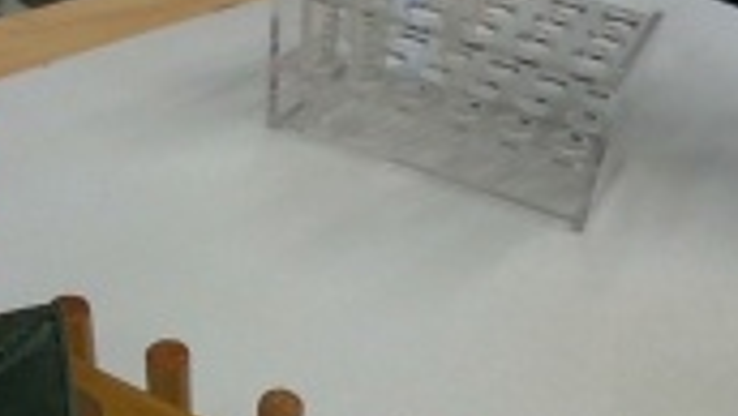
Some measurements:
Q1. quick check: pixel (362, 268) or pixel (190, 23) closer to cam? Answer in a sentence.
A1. Of the two, pixel (362, 268) and pixel (190, 23), the one nearest the camera is pixel (362, 268).

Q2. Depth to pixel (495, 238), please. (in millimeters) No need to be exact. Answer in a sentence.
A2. Pixel (495, 238) is at a depth of 389 mm.

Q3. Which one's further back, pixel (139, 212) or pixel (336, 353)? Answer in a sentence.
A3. Checking pixel (139, 212) against pixel (336, 353), the farther from the camera turns out to be pixel (139, 212).

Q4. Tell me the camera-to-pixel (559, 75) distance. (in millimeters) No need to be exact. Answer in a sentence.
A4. Pixel (559, 75) appears at a camera distance of 370 mm.

